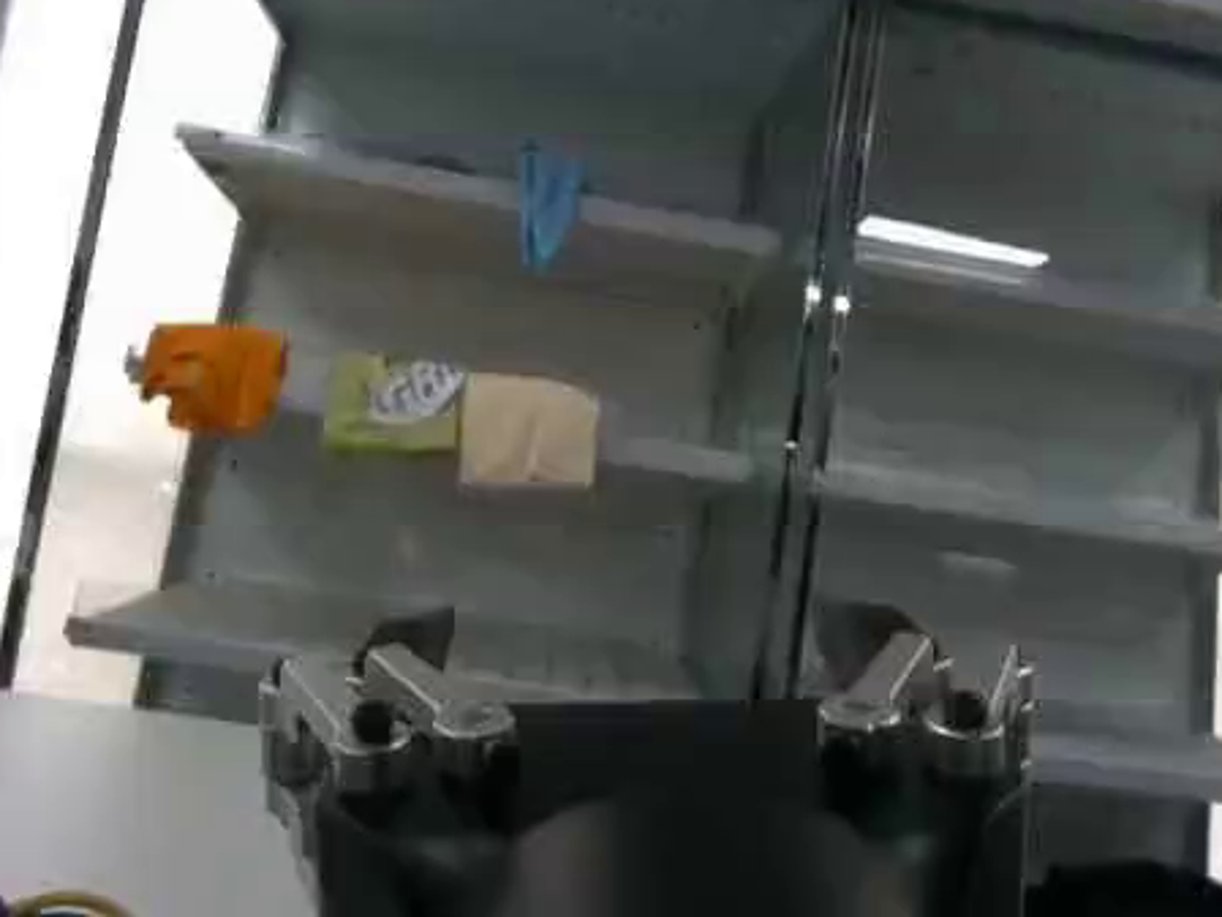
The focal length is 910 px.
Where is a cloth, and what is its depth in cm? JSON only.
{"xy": [532, 417], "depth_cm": 126.5}
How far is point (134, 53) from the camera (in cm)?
115.2
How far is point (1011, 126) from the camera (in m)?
1.366
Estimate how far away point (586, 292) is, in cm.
166.2
